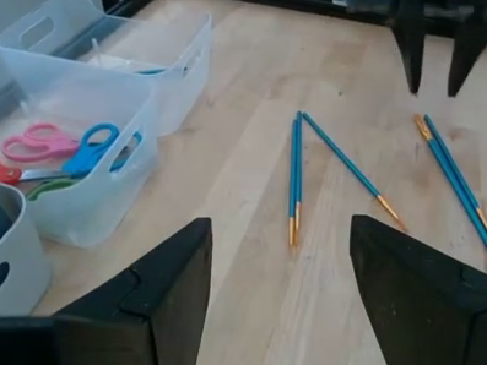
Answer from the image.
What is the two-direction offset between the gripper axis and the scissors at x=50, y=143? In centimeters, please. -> The sideways and vertical offset from the gripper's axis to the scissors at x=50, y=143 is 20 cm left and 6 cm down.
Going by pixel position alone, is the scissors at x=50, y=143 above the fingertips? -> Yes.
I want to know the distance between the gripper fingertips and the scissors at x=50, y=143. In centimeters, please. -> The distance separating the scissors at x=50, y=143 from the fingertips is 34 cm.
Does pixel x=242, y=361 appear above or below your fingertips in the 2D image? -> Pixel x=242, y=361 appears below the fingertips in the 2D image.
